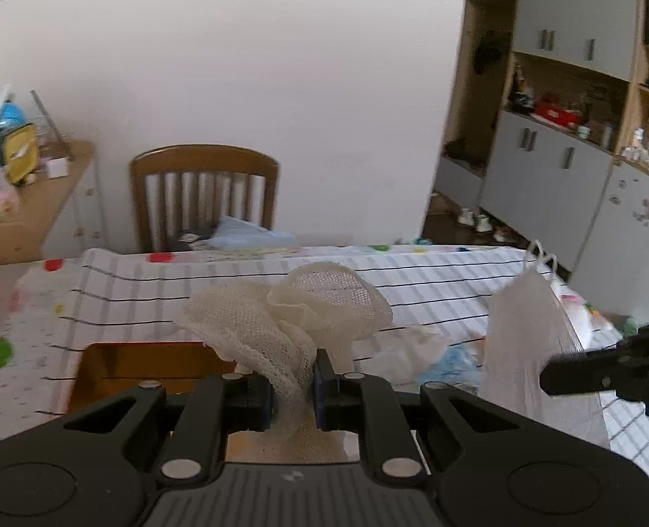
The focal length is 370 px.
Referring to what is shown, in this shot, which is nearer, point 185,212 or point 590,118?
point 185,212

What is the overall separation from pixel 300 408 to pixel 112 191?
119.6cm

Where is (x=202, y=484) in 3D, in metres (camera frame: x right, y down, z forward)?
(-0.020, 0.038, 0.053)

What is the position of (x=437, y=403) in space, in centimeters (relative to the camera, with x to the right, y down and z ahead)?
(2.9, 3.5, 8.6)

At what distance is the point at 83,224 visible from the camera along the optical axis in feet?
2.72

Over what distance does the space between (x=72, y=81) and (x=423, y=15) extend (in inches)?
47.44

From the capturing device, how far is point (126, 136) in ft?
3.29

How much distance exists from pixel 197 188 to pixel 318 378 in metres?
1.13

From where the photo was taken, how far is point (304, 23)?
40.14 inches

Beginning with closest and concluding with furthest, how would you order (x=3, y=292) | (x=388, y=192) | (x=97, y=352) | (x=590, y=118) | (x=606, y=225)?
1. (x=97, y=352)
2. (x=3, y=292)
3. (x=388, y=192)
4. (x=606, y=225)
5. (x=590, y=118)

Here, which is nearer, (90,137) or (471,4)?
(90,137)

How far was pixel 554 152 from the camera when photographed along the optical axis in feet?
6.68

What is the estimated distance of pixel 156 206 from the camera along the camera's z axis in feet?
3.65

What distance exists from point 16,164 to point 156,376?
72.4 cm

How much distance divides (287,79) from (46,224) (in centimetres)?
84.8

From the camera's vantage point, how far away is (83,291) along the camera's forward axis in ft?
1.42

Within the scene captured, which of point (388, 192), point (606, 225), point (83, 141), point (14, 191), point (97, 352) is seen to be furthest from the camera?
point (606, 225)

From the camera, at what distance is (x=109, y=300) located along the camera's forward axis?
45.3 cm

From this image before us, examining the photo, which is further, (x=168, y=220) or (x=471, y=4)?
(x=471, y=4)

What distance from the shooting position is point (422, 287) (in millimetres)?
604

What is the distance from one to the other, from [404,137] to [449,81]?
31.0 centimetres

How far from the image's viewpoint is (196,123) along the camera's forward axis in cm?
107.2

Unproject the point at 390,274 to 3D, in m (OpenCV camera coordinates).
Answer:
(0.111, 0.018, 0.625)
